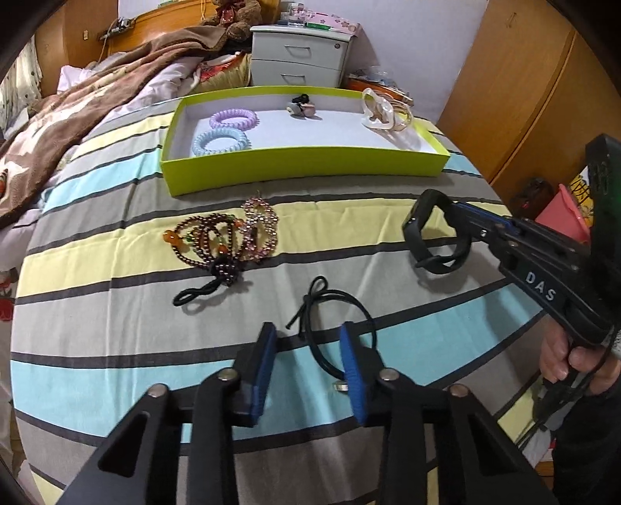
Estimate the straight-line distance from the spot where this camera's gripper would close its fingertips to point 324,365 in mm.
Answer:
22

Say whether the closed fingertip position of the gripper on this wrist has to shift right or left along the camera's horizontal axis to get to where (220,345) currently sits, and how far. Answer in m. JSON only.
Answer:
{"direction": "left", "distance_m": 0.047}

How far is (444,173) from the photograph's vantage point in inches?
9.59

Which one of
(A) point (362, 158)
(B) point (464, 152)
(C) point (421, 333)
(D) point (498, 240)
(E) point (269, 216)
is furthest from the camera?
(B) point (464, 152)

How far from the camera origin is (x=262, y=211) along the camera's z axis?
16.6 cm

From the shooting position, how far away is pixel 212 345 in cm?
11.8

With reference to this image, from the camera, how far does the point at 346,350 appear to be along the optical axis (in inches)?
4.00

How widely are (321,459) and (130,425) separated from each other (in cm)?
9.4

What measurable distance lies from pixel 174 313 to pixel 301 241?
0.094 meters

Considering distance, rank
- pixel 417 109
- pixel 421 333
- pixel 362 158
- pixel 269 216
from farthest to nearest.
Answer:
pixel 417 109
pixel 362 158
pixel 269 216
pixel 421 333

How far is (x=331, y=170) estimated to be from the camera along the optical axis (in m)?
0.190

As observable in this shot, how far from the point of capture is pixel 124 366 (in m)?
0.100

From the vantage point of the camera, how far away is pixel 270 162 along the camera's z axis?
0.542 ft

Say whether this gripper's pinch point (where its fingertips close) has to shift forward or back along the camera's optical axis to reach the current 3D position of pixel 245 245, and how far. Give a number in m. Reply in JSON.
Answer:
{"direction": "forward", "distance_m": 0.019}

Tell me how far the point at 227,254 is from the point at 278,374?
2.91 inches

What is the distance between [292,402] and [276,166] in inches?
6.32

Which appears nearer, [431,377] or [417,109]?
[431,377]

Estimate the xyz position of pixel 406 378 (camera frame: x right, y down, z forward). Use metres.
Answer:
(0.036, 0.040, 0.075)

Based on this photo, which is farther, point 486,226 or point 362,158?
point 362,158

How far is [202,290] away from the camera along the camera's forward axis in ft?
0.408

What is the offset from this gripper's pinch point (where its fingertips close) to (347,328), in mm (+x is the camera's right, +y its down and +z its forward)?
(20, -6, -21)

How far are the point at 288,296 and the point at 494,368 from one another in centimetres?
16.9

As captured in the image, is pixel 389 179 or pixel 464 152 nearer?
pixel 389 179

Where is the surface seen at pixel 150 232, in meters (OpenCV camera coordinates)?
(-0.113, -0.025, 0.144)

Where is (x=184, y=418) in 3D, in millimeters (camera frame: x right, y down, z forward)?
(-43, 53, 63)

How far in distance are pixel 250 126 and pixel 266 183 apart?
95 millimetres

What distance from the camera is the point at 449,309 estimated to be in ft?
0.496
